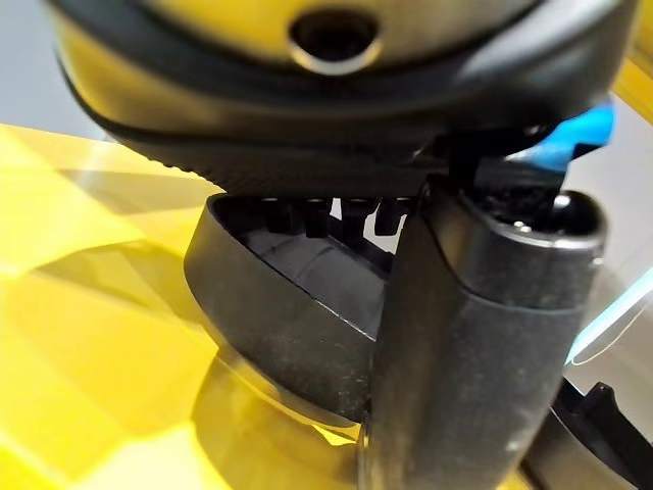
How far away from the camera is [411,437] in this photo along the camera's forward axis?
0.067 metres

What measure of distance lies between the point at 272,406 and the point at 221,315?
36 mm

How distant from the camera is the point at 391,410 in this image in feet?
0.231

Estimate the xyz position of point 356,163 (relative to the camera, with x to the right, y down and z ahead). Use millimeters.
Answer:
(3, -19, 61)

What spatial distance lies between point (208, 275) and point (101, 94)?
0.229 feet

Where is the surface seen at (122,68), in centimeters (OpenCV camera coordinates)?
(-3.1, -2.7, 4.4)

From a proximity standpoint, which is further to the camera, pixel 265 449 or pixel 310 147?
pixel 265 449

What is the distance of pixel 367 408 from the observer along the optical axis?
0.279 ft

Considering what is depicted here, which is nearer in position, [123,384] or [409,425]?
[409,425]

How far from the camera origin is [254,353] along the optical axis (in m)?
0.104

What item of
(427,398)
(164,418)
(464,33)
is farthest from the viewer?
(164,418)

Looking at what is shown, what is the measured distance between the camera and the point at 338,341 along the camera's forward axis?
0.097m

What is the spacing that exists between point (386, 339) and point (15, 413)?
102mm

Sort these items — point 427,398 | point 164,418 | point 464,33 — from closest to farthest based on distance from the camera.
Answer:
point 464,33
point 427,398
point 164,418

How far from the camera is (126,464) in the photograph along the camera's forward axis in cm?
8.4

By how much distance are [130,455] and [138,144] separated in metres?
0.084

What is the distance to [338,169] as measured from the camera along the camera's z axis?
0.064m

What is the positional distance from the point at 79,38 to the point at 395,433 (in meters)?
0.089

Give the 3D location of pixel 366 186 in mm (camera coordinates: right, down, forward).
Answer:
(6, -17, 74)

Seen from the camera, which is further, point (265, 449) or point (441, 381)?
point (265, 449)

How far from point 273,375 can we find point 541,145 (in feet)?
0.311

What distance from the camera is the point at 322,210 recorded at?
0.397 ft

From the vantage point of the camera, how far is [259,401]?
0.350 ft
